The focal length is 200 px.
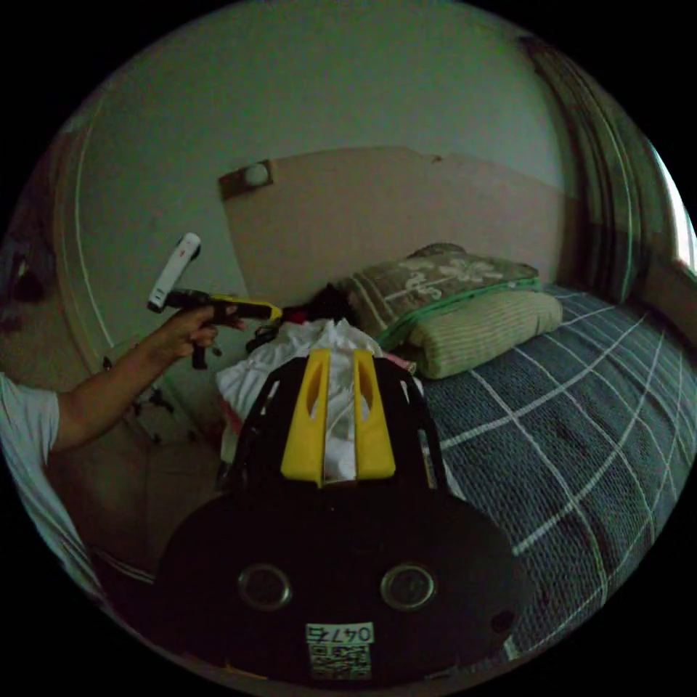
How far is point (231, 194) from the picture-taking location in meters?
0.458

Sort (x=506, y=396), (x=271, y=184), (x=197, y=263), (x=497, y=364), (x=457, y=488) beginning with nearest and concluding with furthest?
1. (x=457, y=488)
2. (x=506, y=396)
3. (x=497, y=364)
4. (x=271, y=184)
5. (x=197, y=263)

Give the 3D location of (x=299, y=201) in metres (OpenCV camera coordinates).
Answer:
(-0.154, -0.460, 0.511)

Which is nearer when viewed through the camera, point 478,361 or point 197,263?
point 478,361

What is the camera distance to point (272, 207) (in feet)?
1.660

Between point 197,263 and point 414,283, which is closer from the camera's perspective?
point 414,283

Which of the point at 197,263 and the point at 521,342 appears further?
the point at 197,263

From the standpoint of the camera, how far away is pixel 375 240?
610 millimetres

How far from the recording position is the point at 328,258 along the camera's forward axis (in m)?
0.621

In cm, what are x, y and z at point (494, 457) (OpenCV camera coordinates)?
(20.5, 14.8, 22.6)

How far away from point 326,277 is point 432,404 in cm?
52.1

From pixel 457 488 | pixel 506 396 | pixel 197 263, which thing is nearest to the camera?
pixel 457 488

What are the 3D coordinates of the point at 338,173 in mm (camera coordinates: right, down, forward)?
(-35, -547, 480)

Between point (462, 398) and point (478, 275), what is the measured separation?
11.61 inches

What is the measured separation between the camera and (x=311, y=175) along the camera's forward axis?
472 mm

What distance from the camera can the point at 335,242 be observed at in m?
0.597

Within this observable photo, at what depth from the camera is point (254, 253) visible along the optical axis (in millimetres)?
571

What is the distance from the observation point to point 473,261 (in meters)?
0.472

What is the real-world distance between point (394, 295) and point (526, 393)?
33.2 cm

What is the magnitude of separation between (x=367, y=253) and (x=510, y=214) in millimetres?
669

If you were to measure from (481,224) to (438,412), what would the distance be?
755mm

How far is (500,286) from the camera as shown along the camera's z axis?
0.391 metres

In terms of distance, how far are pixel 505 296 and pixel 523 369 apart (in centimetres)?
16.8
